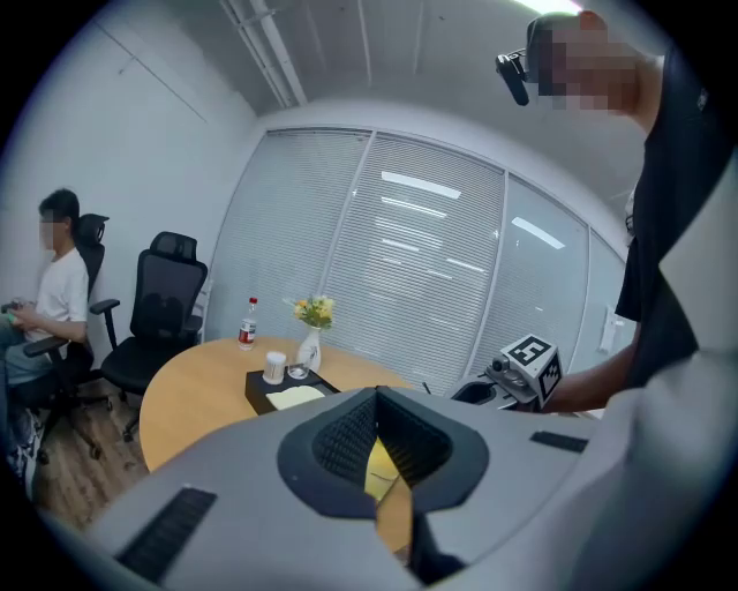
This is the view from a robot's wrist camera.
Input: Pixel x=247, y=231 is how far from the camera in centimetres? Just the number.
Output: 117.6
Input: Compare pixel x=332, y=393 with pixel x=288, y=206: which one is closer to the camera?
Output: pixel x=332, y=393
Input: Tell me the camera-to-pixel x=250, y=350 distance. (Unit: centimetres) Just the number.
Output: 65.3
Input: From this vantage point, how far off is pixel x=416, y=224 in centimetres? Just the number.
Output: 107.5
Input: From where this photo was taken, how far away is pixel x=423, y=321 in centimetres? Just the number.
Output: 107.4
